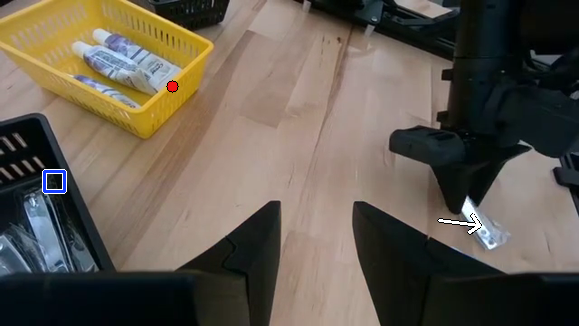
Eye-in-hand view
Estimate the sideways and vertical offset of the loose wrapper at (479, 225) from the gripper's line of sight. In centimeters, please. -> Adjust 18.4 centimeters right and 10.7 centimeters down.
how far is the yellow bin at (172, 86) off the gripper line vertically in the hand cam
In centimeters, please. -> The yellow bin at (172, 86) is 3.4 centimeters up.
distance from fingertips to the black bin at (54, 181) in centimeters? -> I'd put it at 23.6 centimeters.
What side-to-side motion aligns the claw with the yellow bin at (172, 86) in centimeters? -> About 11.3 centimeters left.
